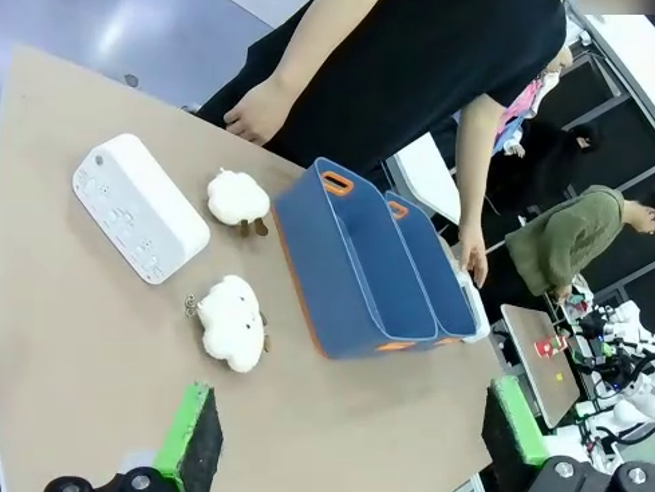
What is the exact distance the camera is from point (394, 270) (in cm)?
77.7

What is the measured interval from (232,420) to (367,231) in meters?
0.447

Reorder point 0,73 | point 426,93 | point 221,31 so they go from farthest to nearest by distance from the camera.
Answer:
point 221,31 → point 0,73 → point 426,93

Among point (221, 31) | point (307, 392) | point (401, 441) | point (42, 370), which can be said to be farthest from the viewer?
point (221, 31)

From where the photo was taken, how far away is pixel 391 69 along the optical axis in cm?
76.1

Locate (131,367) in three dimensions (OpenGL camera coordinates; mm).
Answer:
(-171, -104, -391)

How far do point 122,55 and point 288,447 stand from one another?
1.974m

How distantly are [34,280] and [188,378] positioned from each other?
16.9 centimetres

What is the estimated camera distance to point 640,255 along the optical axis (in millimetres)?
3773

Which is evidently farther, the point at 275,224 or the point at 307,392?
the point at 275,224

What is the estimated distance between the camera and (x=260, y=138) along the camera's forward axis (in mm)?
748

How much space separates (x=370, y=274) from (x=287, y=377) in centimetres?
30.1

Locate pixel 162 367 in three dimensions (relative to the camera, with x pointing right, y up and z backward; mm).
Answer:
(-151, -110, -417)

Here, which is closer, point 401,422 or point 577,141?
point 401,422

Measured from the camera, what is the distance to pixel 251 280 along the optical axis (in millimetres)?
582

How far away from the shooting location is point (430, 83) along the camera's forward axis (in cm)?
78.4

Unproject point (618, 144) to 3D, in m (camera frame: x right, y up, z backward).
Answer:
(2.648, 0.961, -3.839)

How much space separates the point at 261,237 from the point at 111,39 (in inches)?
70.46

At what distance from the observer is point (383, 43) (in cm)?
73.3

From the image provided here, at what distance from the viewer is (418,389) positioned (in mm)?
777

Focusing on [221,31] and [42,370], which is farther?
[221,31]

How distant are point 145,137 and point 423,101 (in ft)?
1.594

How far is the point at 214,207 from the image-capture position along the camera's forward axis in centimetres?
55.9
